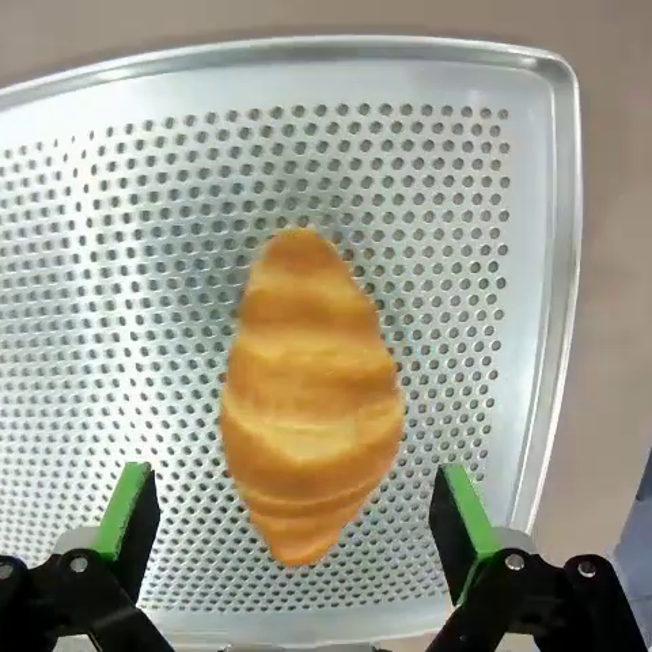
The croissant — depth? Use centimetres. A rough figure will do. 16
Judging by the image, how wide do you think the croissant is? Use centimetres. A rough figure will do. 7
